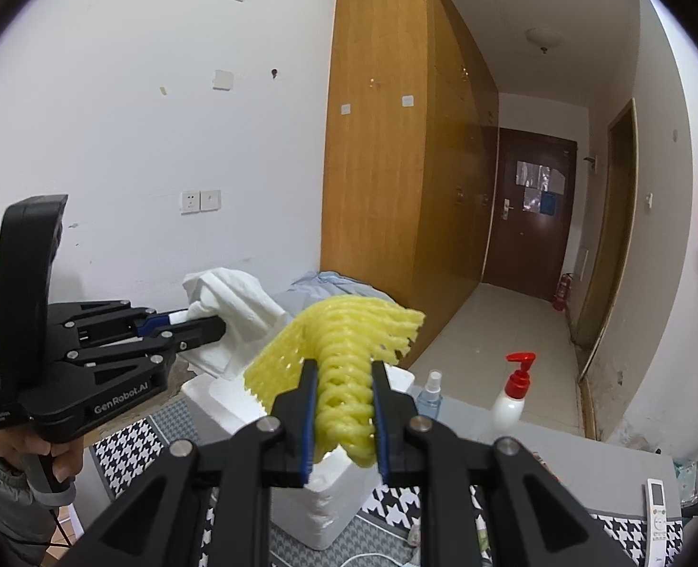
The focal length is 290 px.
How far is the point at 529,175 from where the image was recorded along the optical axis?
2872mm

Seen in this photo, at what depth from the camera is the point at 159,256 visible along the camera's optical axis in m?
0.928

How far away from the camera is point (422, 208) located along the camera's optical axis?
132.5cm

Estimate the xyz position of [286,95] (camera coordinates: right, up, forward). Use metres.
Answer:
(-0.299, 0.922, 1.186)

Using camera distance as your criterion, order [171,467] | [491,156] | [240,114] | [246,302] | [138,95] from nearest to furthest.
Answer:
[171,467]
[246,302]
[138,95]
[240,114]
[491,156]

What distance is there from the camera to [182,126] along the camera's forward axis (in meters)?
0.851

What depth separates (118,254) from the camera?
2.569 ft

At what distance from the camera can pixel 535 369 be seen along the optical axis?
175.2cm

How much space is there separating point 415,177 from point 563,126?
2.925m

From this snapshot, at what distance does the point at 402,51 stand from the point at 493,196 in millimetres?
2648

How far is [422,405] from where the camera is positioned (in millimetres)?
358

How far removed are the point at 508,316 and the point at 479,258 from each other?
80.6cm

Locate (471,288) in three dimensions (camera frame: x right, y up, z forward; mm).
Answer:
(1363, -43, 3049)

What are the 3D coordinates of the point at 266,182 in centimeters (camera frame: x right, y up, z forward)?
(-37.9, 47.2, 126.3)

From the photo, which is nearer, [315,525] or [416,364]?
[315,525]

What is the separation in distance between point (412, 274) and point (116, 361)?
54.34 inches

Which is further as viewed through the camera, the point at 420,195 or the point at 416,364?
the point at 416,364

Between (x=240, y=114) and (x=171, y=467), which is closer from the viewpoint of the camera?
(x=171, y=467)

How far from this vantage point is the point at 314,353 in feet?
0.394

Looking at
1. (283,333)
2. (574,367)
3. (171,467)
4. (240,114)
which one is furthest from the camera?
(574,367)

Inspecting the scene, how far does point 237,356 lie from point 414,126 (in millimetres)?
1338

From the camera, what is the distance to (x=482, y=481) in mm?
59

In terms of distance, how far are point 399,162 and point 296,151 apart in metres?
0.515
